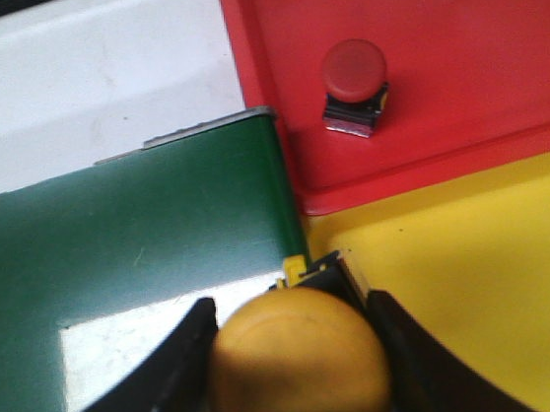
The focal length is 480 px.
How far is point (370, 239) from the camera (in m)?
0.335
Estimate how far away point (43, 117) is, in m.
0.381
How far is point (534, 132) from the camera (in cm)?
32.3
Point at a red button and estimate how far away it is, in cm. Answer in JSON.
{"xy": [355, 66], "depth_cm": 27.9}
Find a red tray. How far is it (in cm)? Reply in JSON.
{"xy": [498, 58], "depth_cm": 35.0}
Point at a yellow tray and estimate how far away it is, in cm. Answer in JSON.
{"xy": [493, 255], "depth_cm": 32.6}
